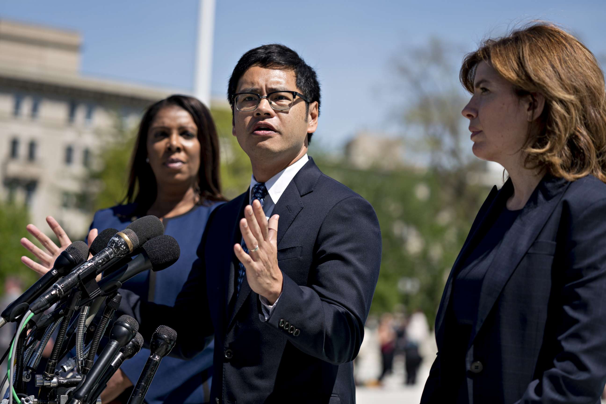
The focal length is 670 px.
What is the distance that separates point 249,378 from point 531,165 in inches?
53.8

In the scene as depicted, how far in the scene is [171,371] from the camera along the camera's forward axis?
12.2ft

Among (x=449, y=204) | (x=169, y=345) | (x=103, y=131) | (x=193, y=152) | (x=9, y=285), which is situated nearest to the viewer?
(x=169, y=345)

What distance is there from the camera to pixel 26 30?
66.0 m

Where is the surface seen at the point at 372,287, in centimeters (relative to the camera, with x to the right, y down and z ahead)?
(28, 35, 273)

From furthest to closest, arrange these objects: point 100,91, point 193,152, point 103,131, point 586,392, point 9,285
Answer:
1. point 100,91
2. point 103,131
3. point 9,285
4. point 193,152
5. point 586,392

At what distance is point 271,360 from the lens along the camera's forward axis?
2.71 meters

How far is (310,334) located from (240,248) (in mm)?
410

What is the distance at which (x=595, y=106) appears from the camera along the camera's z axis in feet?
7.68

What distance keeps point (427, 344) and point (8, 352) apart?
3997 cm

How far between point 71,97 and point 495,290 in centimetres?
5831

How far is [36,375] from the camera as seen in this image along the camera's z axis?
2295 mm

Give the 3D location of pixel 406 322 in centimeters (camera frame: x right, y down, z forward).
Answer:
(444, 516, 2884)

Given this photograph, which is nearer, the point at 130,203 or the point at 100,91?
the point at 130,203

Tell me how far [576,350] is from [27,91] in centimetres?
5935

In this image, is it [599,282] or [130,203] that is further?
[130,203]

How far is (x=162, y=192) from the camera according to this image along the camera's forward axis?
14.1ft

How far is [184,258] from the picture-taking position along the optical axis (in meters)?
3.89

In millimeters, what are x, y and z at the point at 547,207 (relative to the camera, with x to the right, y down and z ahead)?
(836, 20, 2305)

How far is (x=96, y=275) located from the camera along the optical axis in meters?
2.28

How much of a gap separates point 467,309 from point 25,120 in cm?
5910

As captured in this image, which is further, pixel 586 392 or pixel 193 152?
pixel 193 152

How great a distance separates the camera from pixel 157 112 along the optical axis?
14.2 feet
